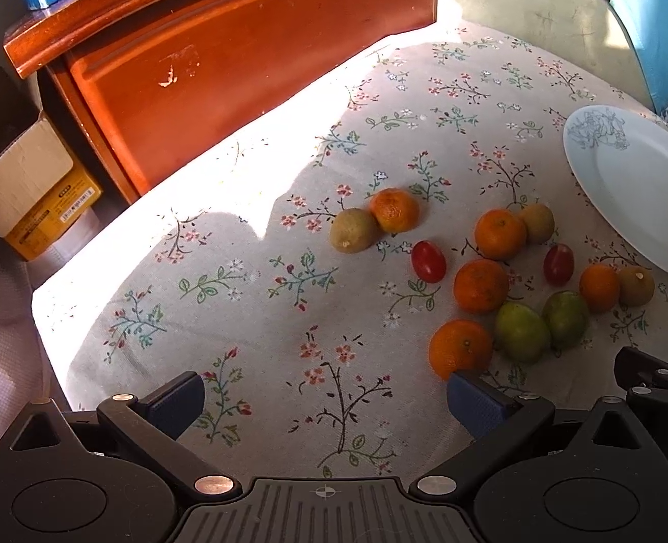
lens-to-point [421, 381] distance - 19.1 cm
viewer distance to point [108, 395] - 19.2 cm
Euclidean point [421, 296]–point [429, 63] - 27.6 cm
proximity winner point [429, 63] vs point [181, 235] - Point [181, 235]
point [371, 94] or point [418, 456] in front - Point [418, 456]
